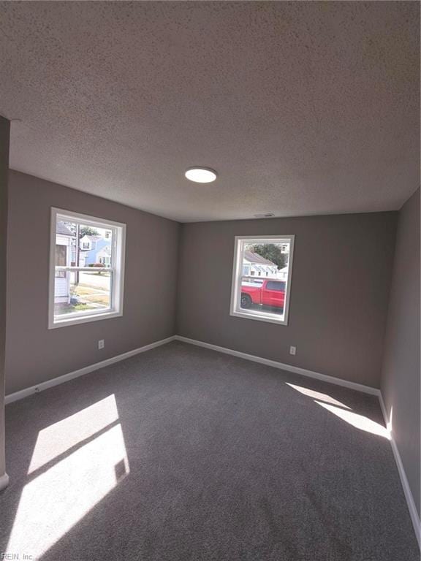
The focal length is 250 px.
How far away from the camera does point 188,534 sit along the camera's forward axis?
144 cm

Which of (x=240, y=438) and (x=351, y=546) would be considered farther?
(x=240, y=438)

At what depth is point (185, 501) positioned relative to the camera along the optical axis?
1.63 metres

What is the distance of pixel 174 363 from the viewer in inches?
154

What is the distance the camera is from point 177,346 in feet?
15.4

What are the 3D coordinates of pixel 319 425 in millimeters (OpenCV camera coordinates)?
(1111, 1485, 2535)

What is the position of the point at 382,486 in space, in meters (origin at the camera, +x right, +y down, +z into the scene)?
(1.28, 1.53, 1.85)

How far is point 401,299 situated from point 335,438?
1.52 meters

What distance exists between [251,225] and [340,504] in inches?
138

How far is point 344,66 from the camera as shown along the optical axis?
3.34ft

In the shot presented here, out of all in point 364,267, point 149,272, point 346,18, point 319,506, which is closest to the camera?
point 346,18

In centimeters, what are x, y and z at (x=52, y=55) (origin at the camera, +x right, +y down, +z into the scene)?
(-67, -96, 105)

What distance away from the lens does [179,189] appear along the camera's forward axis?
2768 millimetres

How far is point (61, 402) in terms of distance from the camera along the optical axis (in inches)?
105

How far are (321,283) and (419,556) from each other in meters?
2.72

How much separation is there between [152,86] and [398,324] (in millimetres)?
2915

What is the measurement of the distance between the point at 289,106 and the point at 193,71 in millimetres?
521

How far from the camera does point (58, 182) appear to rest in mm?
2789

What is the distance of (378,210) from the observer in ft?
10.3

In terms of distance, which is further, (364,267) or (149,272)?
(149,272)

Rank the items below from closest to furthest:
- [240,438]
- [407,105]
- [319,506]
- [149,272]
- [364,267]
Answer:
1. [407,105]
2. [319,506]
3. [240,438]
4. [364,267]
5. [149,272]

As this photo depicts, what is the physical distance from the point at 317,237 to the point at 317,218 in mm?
278

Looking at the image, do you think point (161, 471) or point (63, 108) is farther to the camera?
point (161, 471)
